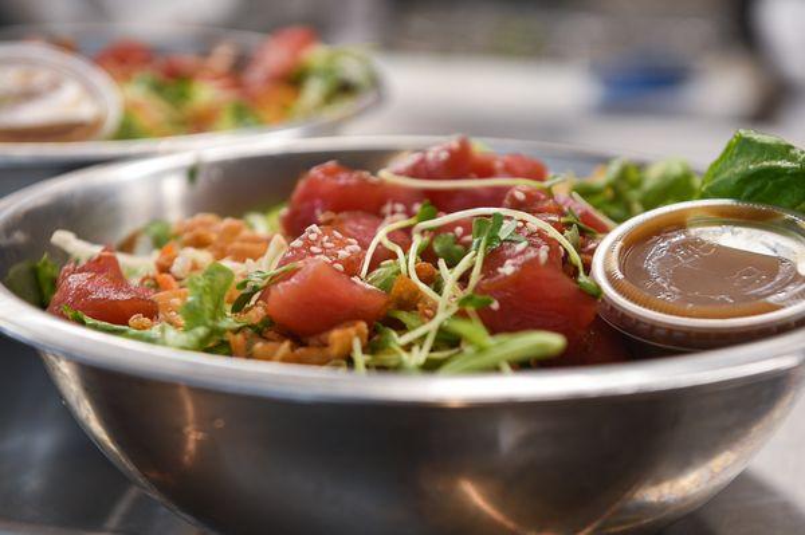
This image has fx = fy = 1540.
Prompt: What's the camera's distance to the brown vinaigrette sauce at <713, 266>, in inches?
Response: The brown vinaigrette sauce at <713, 266> appears at a camera distance of 17.5 in.

